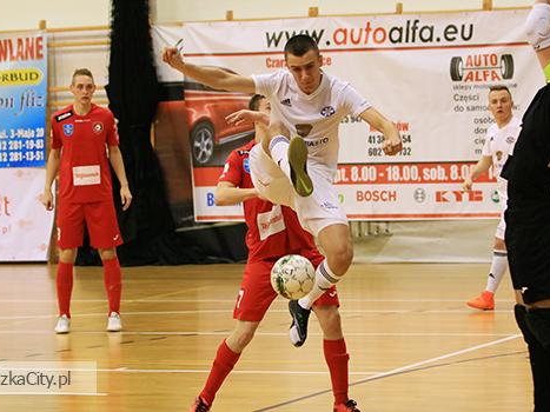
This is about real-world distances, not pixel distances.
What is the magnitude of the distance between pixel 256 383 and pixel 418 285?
11.0m

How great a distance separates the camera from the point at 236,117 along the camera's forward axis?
34.7 feet

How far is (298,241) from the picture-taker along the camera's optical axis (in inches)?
449

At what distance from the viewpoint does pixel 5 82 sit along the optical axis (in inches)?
1242

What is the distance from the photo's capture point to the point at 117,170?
18.5 meters

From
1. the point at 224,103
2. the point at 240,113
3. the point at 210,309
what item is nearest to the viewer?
the point at 240,113

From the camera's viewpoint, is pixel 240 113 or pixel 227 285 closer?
pixel 240 113

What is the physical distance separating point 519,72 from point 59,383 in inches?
619

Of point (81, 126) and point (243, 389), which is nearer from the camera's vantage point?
point (243, 389)

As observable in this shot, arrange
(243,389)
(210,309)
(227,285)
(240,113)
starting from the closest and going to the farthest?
(240,113) < (243,389) < (210,309) < (227,285)

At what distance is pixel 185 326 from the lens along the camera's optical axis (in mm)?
18332

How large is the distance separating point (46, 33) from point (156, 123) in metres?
2.31

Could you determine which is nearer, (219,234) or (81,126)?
(81,126)

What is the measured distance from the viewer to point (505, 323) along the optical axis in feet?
58.3

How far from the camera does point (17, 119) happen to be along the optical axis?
3149 cm

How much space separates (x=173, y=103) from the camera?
100.0 ft

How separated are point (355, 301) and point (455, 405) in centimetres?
986

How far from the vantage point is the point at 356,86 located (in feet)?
95.0

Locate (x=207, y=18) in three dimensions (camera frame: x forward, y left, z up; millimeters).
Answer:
(31222, 1009, 2824)

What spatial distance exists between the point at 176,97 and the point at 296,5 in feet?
7.37

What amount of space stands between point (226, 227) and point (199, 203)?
1.76 ft

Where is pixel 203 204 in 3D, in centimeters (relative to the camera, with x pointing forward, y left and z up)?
(3020, 104, 3)

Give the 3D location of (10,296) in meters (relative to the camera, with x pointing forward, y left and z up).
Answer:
(23.63, 3.01, -1.03)
